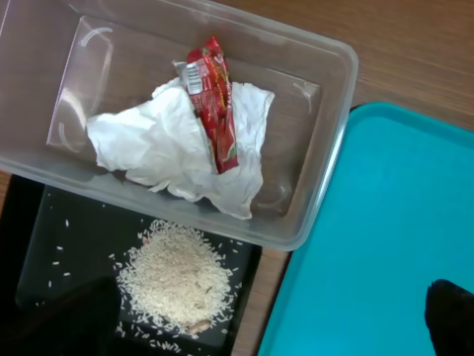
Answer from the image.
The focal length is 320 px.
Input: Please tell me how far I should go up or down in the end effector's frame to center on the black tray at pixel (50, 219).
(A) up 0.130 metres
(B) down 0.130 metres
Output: (B)
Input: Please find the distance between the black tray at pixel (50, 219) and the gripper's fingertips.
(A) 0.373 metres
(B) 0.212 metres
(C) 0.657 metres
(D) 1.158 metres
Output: (A)
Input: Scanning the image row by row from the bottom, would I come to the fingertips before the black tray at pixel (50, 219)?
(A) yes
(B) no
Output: (A)
